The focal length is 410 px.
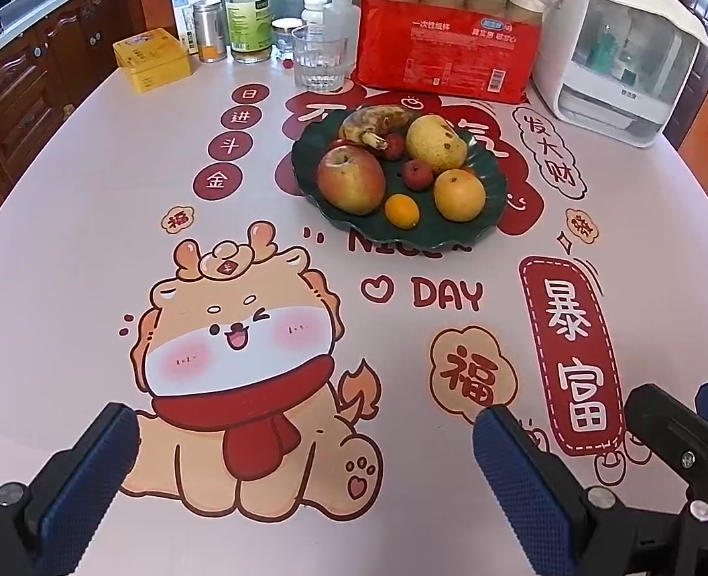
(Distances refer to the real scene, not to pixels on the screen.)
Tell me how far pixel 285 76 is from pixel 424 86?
21.6cm

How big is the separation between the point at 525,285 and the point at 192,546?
373 mm

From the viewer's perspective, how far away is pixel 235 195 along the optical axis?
1.381ft

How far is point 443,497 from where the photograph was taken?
272 millimetres

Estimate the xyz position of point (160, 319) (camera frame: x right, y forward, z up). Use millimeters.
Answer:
(-167, 329, -27)

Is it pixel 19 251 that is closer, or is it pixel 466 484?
pixel 466 484

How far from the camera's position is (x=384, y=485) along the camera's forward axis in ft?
0.90

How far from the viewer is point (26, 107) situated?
3.430 feet

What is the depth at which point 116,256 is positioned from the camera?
0.36 metres

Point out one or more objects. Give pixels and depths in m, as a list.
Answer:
- plate [485, 213]: 0.411 m
- apple [350, 177]: 0.367 m

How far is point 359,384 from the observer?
0.32 m

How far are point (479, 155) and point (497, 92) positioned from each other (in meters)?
0.21

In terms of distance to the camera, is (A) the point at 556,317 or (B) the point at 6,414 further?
(A) the point at 556,317

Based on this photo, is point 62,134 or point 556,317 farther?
point 62,134

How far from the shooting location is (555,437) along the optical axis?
11.98 inches

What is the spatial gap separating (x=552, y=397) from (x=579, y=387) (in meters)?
0.04

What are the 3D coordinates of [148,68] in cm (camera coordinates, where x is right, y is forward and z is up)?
(-31.2, 52.4, 35.1)

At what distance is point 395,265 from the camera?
38.7 cm
